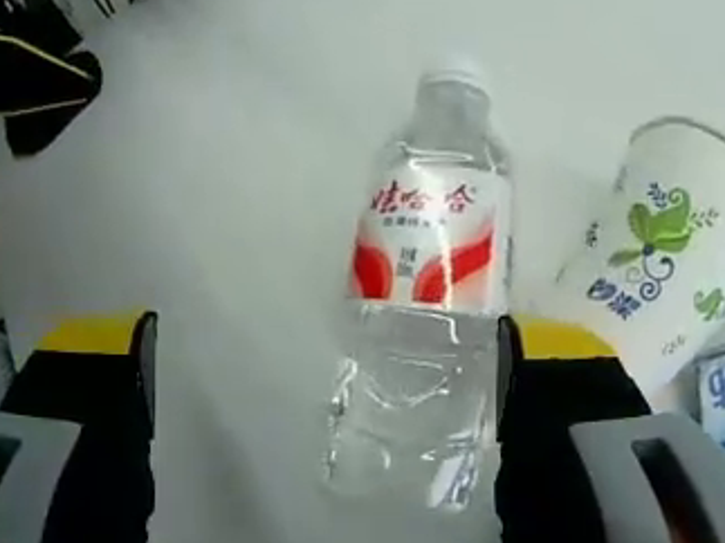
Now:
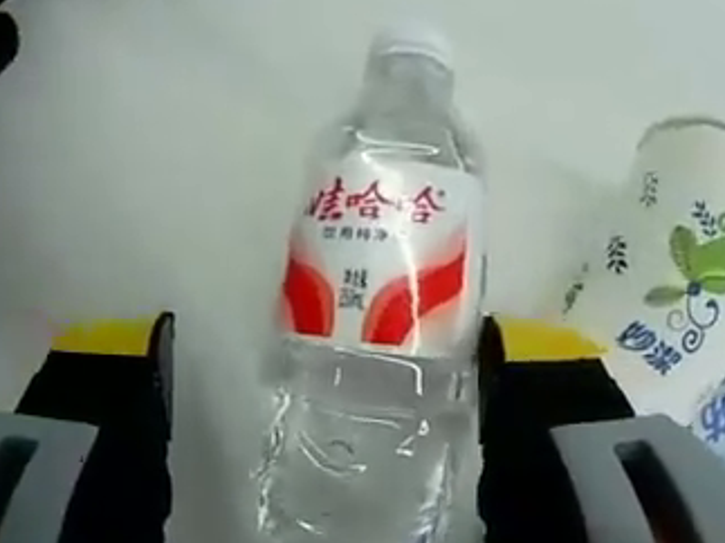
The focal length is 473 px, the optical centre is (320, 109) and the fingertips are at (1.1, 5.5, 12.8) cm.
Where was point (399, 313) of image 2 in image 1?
[439, 279]
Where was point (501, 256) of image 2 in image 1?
[525, 239]
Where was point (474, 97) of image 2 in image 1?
[508, 114]
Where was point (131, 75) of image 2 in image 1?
[204, 109]
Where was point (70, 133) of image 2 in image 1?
[155, 160]
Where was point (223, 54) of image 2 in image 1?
[287, 87]
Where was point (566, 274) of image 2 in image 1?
[571, 250]
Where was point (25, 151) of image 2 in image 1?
[114, 176]
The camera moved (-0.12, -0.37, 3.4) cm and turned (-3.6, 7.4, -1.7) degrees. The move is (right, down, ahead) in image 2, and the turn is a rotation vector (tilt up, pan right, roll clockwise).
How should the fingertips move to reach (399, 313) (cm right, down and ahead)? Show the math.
Match in image 1: (439, 279)
Lens distortion: large, but it mostly cancels out here
With the camera's turn undone = (439, 279) rotated by (3.6, -7.4, 1.7) degrees = (370, 245)
Shift in y = 245 - 313 = -68 px
Pixels from centre = 245 - 109 = 136 px
Depth = (focal length * move down - pixels from centre * move ahead) / shift = (473 * (-0.37) - 136 * 3.4) / (-68) = (-175.01 - 462.4) / (-68) = -637.41 / (-68) = 9.4 cm
Right of the camera ~ 1.7 cm
Down from the camera ~ 4.4 cm
Offset = (right, down, depth) - fingertips = (1.7, 4.4, 9.4) - (1.1, 5.5, 12.8) = (0.6, -1.1, -3.4) cm
Would the fingertips close on that exact spot? maybe
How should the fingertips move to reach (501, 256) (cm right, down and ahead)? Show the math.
Match in image 1: (525, 239)
Lens distortion: too large to triangulate
Estimated depth ~ 15.0 cm
Right of the camera ~ 6.3 cm
Down from the camera ~ 5.1 cm
Offset = (right, down, depth) - fingertips = (6.3, 5.1, 15.0) - (1.1, 5.5, 12.8) = (5.2, -0.4, 2.2) cm
Would the fingertips close on that exact spot? no
